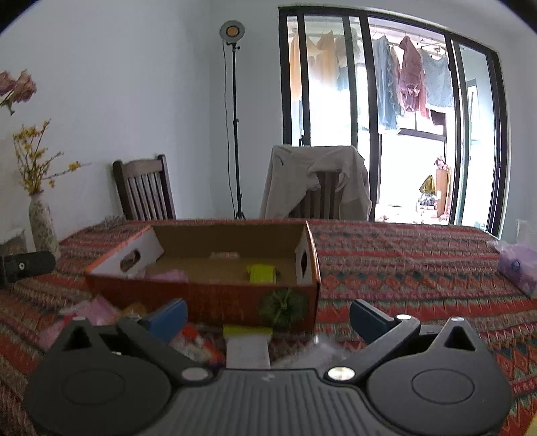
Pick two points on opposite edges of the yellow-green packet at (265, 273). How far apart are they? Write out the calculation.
True size ≈ 4.4 cm
Opposite edges: (248, 273), (276, 273)
Size in pixels = 276 - 248 = 28 px
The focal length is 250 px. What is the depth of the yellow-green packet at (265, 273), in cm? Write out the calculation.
Depth = focal length * true size / size in pixels = 250 * 4.4 / 28 = 39.3 cm
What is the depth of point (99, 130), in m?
0.738
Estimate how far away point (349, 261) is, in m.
0.465
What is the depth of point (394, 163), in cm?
313.3
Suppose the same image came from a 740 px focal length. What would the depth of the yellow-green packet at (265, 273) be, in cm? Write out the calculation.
Depth = focal length * true size / size in pixels = 740 * 4.4 / 28 = 116.3 cm
